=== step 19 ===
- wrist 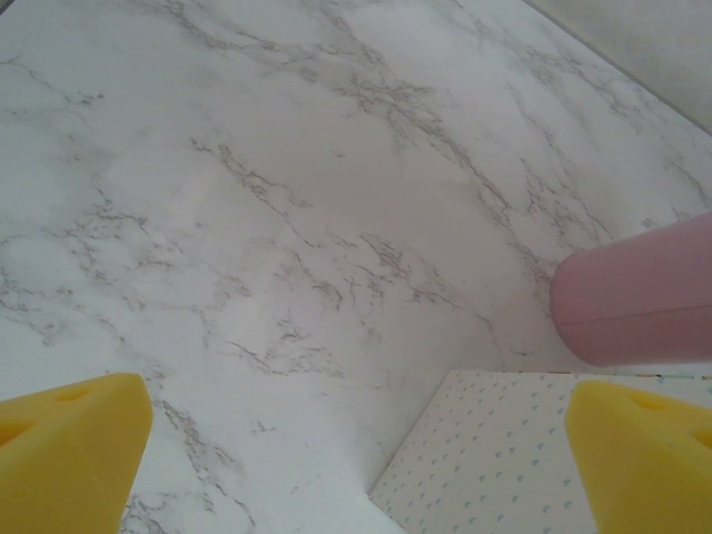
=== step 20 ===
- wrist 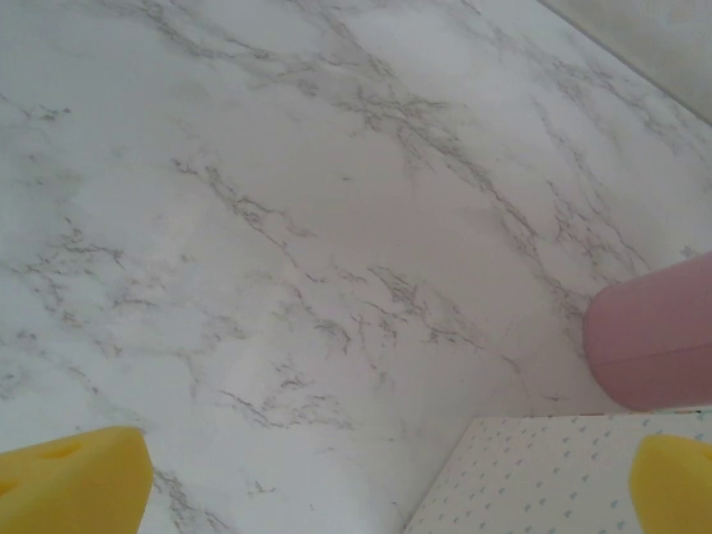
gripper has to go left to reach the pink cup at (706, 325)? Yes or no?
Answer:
No.
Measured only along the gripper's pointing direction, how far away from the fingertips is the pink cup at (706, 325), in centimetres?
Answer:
18.8 cm.
